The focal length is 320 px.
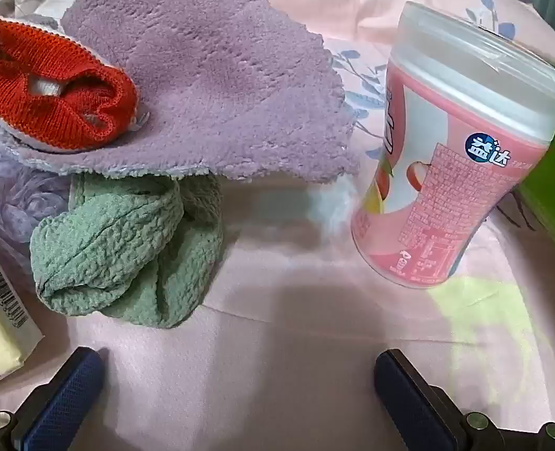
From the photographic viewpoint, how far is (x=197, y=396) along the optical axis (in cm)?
9.0

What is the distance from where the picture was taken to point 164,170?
0.071 m

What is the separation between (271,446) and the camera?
0.081 m

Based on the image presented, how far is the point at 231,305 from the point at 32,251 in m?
0.071

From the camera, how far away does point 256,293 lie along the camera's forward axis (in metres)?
0.119

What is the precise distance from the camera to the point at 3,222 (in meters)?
0.082

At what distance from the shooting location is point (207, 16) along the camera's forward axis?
0.339 ft

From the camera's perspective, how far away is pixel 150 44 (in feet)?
0.346

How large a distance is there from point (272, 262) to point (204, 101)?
0.067m

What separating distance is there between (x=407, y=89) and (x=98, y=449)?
0.143 metres

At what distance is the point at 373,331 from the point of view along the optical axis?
113 mm

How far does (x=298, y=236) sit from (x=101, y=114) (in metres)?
0.093

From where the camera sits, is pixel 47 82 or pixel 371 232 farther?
pixel 371 232

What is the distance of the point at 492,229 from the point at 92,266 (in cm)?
19.5

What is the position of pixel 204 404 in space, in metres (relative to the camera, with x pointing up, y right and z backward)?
(-0.055, -0.022, -0.088)

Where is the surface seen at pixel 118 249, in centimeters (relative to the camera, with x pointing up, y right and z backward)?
(-0.6, -4.5, -8.5)

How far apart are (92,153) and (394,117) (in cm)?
9.2

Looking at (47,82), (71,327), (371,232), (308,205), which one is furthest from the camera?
(308,205)

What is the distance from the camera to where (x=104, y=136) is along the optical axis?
0.265 feet

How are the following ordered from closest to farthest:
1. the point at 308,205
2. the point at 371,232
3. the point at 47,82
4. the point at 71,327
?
1. the point at 47,82
2. the point at 71,327
3. the point at 371,232
4. the point at 308,205

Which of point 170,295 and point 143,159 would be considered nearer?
point 143,159

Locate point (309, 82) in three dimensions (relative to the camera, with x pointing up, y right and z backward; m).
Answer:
(0.048, 0.012, -0.102)

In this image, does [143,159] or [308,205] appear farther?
[308,205]
